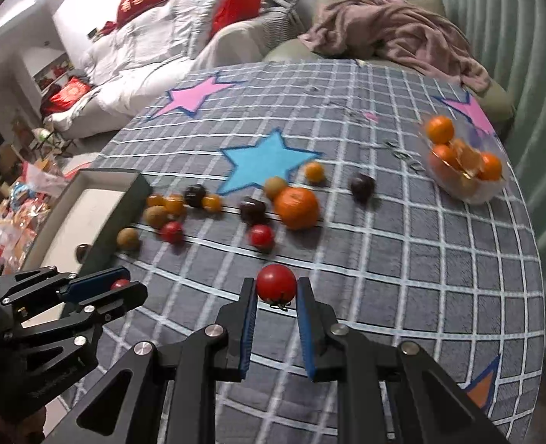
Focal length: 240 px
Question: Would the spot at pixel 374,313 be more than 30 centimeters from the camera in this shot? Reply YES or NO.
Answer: NO

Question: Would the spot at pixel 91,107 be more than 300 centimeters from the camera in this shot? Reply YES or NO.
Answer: NO

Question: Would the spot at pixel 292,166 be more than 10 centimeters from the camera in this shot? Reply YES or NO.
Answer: YES

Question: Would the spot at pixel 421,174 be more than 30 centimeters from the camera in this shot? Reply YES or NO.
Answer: NO

